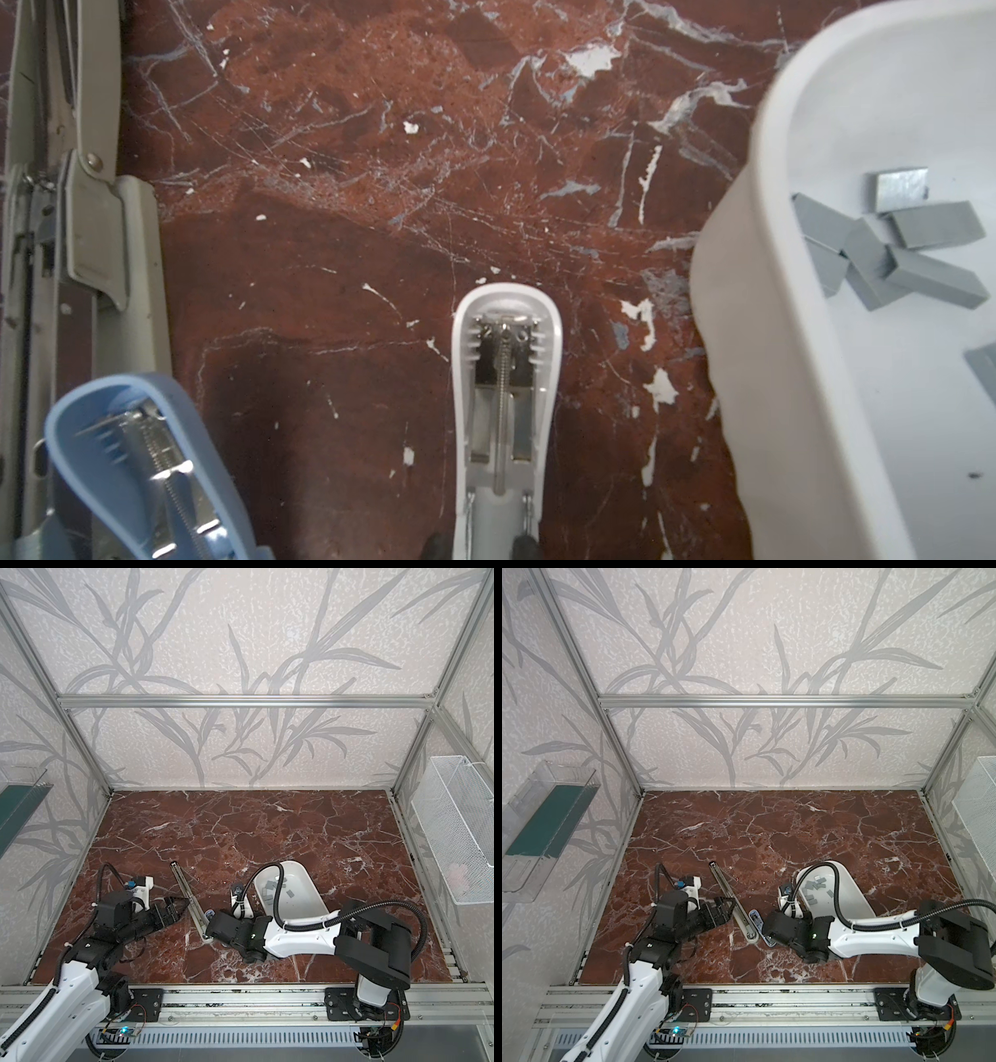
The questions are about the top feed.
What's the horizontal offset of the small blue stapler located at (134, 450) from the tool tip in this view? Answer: 8.8 cm to the left
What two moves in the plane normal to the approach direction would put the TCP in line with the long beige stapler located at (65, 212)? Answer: 12.2 cm to the left; 5.0 cm up
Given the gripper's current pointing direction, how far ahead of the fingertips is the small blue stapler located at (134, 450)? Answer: 2.7 cm
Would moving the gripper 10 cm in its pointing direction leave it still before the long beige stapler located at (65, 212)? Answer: no
